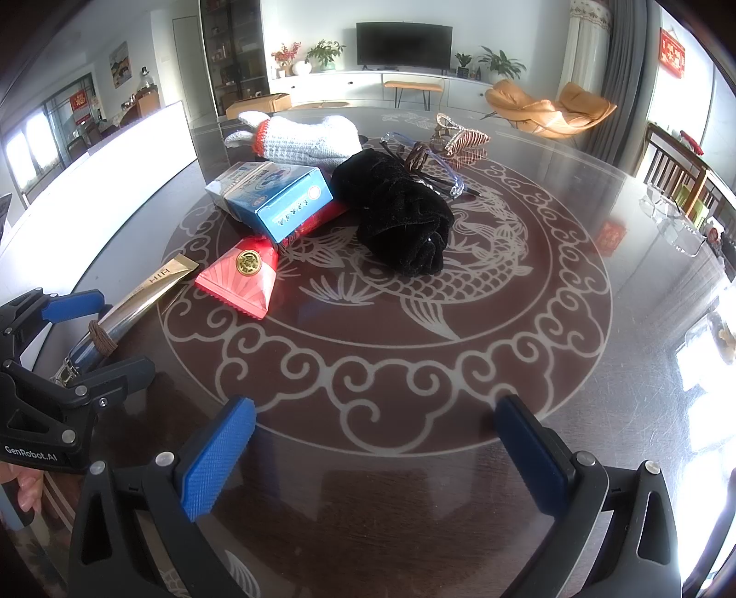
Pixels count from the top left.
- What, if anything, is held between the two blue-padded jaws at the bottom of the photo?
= Nothing; the jaws are open and empty.
- Does the gap between the lens and the black plush cloth at [399, 216] exceed 20 centimeters?
= nope
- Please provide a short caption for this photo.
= Assorted household items rest on a dark, glossy table with a decorative fish motif in a bright living room.
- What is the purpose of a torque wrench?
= A torque wrench is used to tighten a fastener to a specified torque.
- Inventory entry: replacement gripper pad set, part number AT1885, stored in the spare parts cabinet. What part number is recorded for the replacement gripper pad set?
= The recorded part number is AT1885.
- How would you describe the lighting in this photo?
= Bright daylight, with glare at the right.
- Straight-line distance, the surface at [245, 491] to the black plush cloth at [399, 216] (cm)? No need to be exact.
= 14
